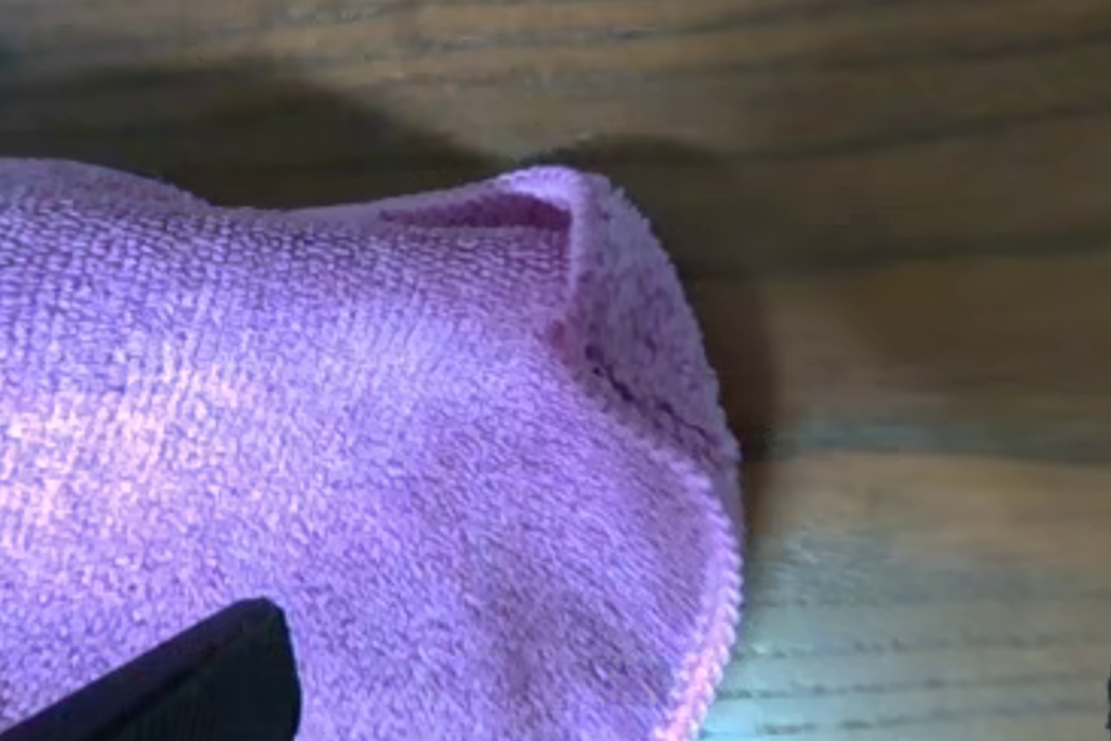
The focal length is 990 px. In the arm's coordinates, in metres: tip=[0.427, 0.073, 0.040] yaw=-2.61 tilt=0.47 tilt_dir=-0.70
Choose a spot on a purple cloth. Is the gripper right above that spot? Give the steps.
Purple cloth: pixel (119, 405)
Spot straight below the gripper: (746, 578)
Offset right in the image ≈ -0.089 m
Offset up in the image ≈ 0.023 m
Image right, in the arm's axes = (cos(yaw), sin(yaw)) = (cos(-2.61), sin(-2.61)) = (-0.862, -0.507)
Image up, in the arm's axes = (-sin(yaw), cos(yaw)) = (0.507, -0.862)
Move = offset right * image right + offset up * image up = -0.089 * (-0.862, -0.507) + 0.023 * (0.507, -0.862) = (0.088, 0.025) m
Target = tip + move = (0.427, 0.073) + (0.088, 0.025) = (0.515, 0.098) m
Length of the move = sqrt(0.088^2 + 0.025^2) = 0.091 m
Lined up (within 0.02 m)? 0.091 >= 0.02, so no
